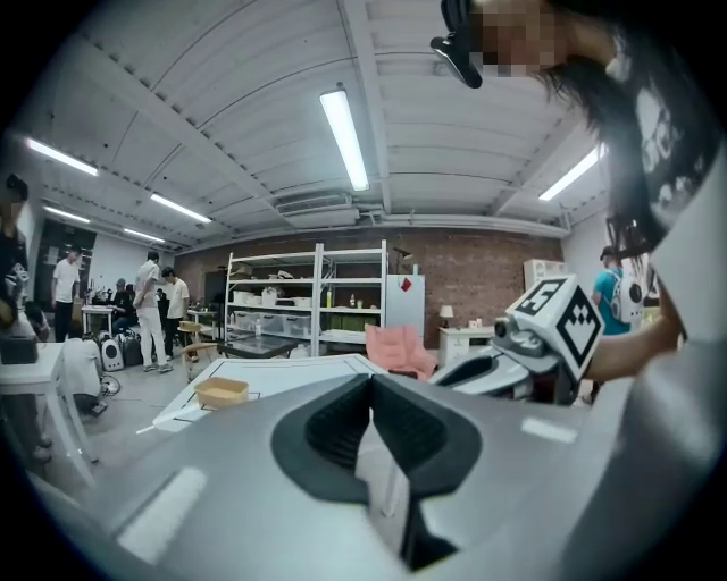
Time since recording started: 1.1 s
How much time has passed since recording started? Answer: 1.1 seconds
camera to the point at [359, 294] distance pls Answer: It's 3.06 m away.
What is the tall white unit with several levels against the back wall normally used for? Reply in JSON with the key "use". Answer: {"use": "storing things"}
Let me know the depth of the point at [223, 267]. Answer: Somewhere near 3.39 m.
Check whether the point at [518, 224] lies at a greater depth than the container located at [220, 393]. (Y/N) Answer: Y.
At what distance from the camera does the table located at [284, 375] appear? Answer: About 0.70 m from the camera.
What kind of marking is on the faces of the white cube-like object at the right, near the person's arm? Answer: It has black-and-white square marker patterns, like fiducial tags.
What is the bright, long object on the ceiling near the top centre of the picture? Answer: It is a ceiling light.
